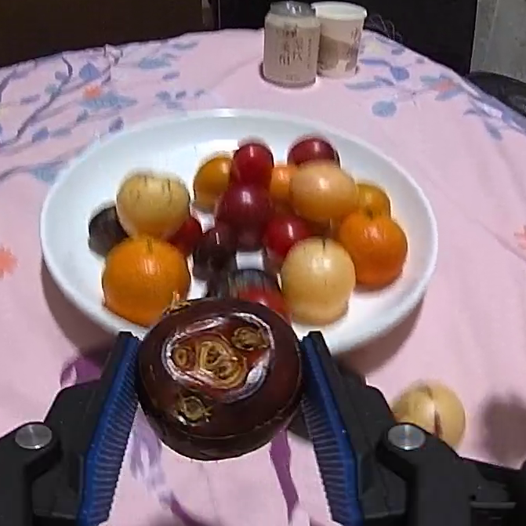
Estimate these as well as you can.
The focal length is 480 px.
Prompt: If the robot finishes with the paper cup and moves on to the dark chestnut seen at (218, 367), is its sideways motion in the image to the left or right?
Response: left

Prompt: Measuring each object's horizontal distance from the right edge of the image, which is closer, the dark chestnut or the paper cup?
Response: the paper cup

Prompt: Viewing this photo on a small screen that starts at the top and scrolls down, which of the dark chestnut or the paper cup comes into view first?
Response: the paper cup

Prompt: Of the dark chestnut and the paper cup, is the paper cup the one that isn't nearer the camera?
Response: yes

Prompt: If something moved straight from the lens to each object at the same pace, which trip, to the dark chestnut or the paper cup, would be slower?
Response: the paper cup

